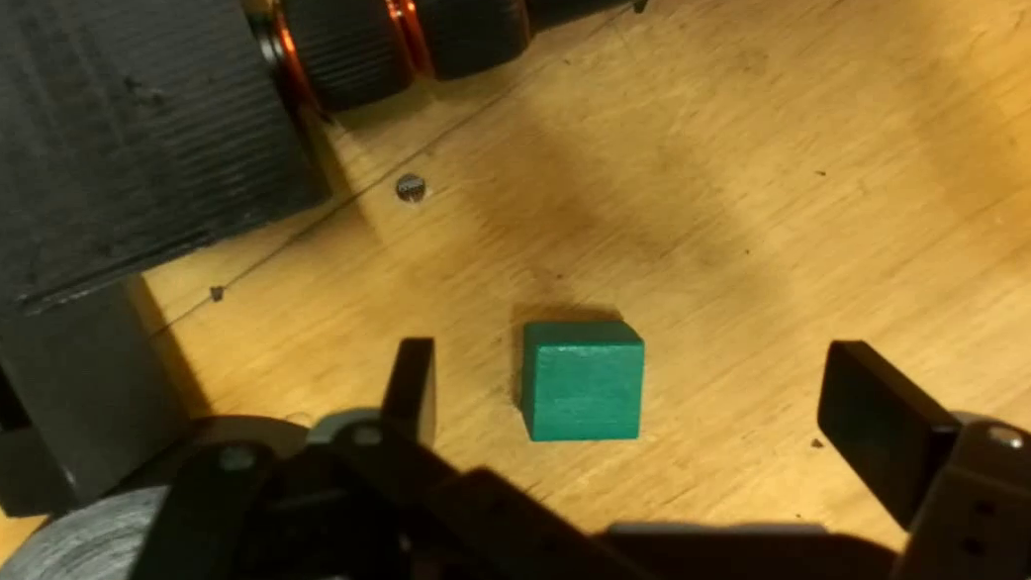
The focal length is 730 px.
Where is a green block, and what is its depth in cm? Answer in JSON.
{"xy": [586, 383], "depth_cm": 21.9}
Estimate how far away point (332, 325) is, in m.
0.234
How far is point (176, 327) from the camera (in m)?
0.230
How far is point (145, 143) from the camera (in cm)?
17.7
